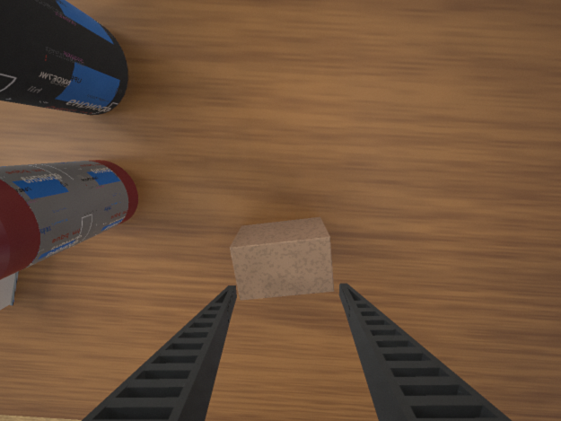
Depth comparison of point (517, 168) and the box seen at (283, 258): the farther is point (517, 168).
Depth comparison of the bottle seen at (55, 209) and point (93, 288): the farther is point (93, 288).
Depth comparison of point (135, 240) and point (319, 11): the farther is point (135, 240).
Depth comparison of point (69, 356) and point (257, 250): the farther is point (69, 356).
